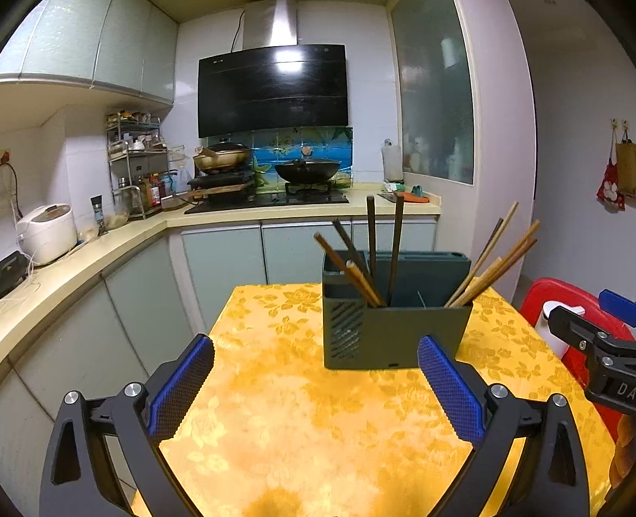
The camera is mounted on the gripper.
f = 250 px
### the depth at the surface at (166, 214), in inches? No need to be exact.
43 inches

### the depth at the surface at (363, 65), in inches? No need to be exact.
47 inches

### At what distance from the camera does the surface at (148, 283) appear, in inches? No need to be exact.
33 inches

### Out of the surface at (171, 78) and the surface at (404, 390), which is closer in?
the surface at (404, 390)

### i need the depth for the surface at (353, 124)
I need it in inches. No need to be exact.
53 inches

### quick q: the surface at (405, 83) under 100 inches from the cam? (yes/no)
yes

